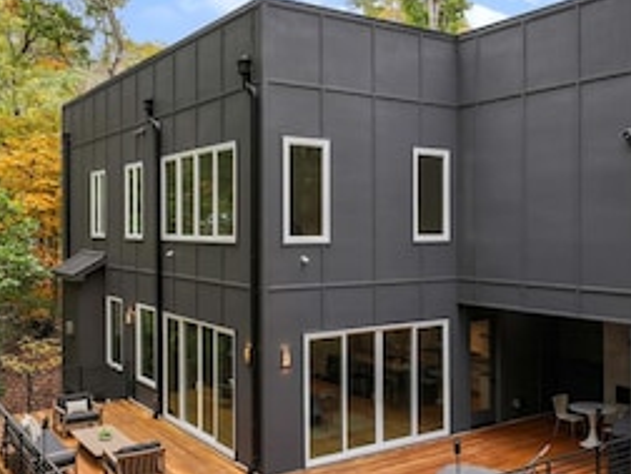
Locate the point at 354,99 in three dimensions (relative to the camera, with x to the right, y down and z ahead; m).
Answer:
(0.57, -1.85, 10.36)

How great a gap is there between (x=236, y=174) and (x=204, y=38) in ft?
8.02

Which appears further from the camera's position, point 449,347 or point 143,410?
point 143,410

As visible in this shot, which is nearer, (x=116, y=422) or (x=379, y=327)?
(x=379, y=327)

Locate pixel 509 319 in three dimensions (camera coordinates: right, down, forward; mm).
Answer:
(3120, 1354, 11410)

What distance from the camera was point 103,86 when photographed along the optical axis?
52.5 feet

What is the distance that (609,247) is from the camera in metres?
8.90

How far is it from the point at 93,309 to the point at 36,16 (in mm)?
13415

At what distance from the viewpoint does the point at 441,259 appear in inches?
433

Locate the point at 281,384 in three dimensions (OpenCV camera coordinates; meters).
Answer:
(-0.44, 2.01, 9.62)

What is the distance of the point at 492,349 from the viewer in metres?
11.3

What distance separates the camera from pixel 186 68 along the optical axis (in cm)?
1197

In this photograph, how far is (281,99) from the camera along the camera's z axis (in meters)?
9.81

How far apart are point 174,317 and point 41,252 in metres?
10.2

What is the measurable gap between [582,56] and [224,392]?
6.69 metres

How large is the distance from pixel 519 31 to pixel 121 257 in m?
8.77

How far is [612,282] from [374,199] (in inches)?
136

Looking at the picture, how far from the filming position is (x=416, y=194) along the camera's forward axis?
1087 centimetres

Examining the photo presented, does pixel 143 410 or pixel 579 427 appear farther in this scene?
pixel 143 410

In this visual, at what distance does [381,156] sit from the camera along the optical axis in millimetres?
10581

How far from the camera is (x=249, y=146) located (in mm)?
9943
